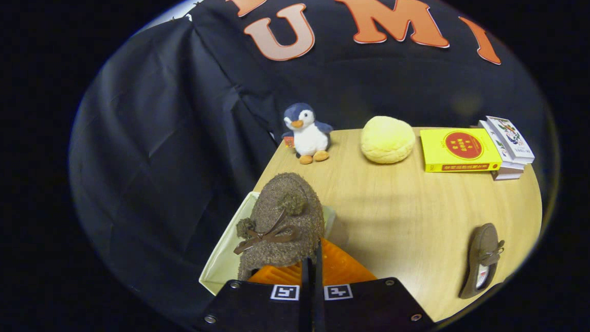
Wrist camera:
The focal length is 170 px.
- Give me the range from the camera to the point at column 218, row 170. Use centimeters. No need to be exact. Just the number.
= 89
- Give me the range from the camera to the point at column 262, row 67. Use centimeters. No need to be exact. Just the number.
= 67
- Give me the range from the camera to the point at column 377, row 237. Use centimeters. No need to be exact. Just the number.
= 32
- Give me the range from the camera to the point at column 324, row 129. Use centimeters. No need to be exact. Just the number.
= 53
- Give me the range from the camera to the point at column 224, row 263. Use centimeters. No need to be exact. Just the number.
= 27
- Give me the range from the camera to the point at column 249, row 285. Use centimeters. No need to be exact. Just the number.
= 6
